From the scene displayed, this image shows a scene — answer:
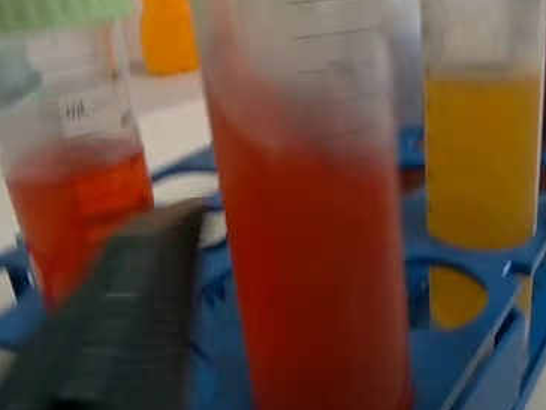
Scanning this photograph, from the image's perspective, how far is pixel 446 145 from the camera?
14.5cm

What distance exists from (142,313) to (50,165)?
71mm

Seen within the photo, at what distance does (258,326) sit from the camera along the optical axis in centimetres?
9.9

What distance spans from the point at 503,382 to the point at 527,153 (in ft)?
0.181

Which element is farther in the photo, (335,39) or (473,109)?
(473,109)

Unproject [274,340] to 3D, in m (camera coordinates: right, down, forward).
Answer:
(0.000, 0.022, 0.097)

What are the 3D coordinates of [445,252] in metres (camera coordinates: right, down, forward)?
(0.045, 0.012, 0.152)

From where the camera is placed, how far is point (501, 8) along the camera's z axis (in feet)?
0.401

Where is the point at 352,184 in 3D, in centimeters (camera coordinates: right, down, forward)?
(1.2, -0.3, 8.6)

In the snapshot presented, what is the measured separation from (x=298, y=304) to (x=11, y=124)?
0.074m

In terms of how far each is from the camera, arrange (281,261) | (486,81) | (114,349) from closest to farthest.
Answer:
(114,349) → (281,261) → (486,81)

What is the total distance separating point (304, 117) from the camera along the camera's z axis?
0.081 m

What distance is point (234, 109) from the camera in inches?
3.35

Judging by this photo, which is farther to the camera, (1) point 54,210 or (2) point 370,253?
(1) point 54,210

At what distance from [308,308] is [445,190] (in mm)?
73

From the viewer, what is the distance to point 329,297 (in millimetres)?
92

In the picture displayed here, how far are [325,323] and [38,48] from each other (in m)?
0.075

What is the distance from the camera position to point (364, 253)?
0.091 meters

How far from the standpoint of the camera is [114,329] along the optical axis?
64 mm

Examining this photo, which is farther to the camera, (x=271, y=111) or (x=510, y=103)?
(x=510, y=103)

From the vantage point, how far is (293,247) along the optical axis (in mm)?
90

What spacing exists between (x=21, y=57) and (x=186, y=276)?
0.192ft

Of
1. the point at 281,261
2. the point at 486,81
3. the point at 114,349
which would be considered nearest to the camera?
the point at 114,349
